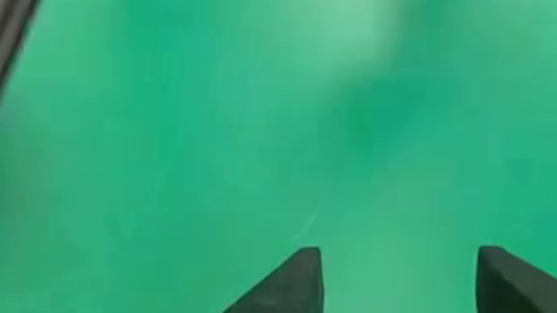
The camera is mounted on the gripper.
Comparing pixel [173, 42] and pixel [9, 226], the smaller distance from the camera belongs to pixel [9, 226].
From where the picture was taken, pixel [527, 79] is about 37 centimeters away.
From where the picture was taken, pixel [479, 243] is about 29 centimeters away.
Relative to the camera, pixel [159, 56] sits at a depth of 35 centimeters.
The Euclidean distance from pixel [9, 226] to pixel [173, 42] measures 15 centimeters.
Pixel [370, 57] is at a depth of 37 centimeters.
